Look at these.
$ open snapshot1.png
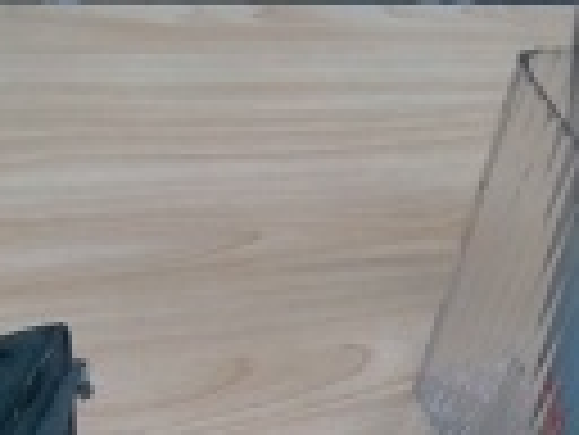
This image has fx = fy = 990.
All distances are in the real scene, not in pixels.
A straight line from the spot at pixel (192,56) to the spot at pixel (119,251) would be 140 millimetres long.
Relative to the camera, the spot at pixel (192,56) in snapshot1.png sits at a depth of 454 millimetres.
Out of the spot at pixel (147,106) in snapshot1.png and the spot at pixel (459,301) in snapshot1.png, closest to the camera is the spot at pixel (459,301) in snapshot1.png.
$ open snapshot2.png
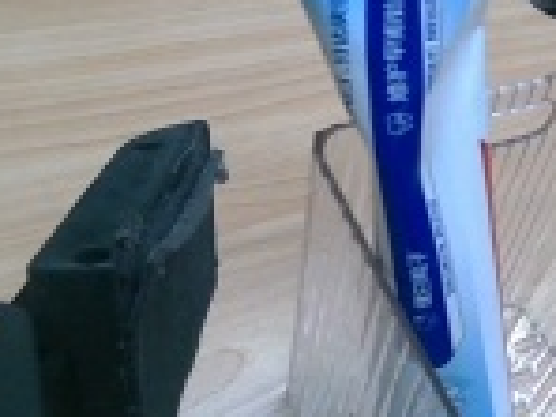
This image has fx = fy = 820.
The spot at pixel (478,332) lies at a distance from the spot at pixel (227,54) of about 234 millimetres.
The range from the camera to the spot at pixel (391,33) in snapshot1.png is 509 millimetres.
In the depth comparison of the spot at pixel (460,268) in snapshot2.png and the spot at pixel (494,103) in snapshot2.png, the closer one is the spot at pixel (460,268) in snapshot2.png.
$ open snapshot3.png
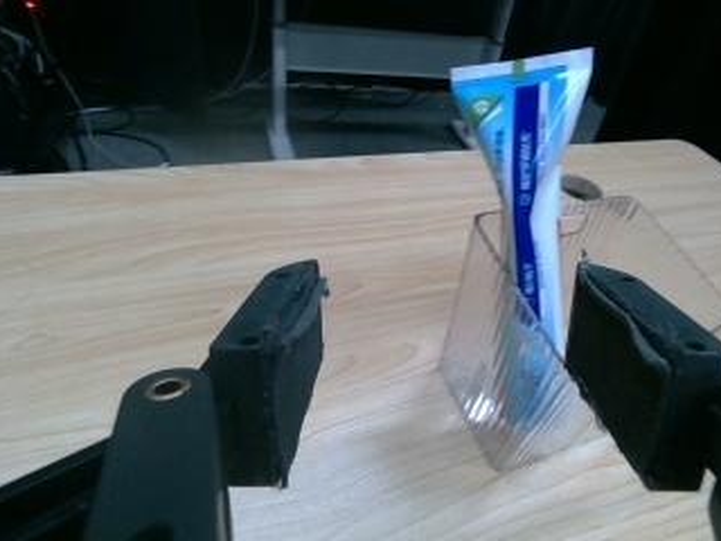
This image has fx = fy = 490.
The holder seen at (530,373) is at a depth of 211 millimetres.
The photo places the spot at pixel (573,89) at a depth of 195 millimetres.
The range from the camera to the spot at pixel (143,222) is 385 millimetres.
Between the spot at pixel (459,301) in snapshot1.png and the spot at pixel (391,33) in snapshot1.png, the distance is 251 millimetres.
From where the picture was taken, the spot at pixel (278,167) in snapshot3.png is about 460 millimetres away.
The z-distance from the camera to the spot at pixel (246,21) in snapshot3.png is 1694 millimetres.
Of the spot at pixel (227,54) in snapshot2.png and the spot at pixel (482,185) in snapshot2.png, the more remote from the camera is the spot at pixel (227,54) in snapshot2.png.
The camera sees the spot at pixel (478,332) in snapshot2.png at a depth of 185 millimetres.
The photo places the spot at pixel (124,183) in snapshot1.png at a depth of 373 millimetres.
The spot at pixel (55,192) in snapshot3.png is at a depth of 399 millimetres.
